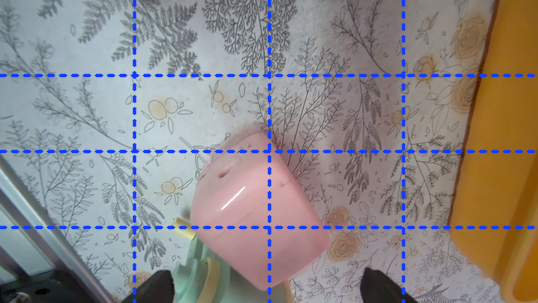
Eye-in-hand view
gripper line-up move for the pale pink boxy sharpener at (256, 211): left: 0.01m, up: 0.03m
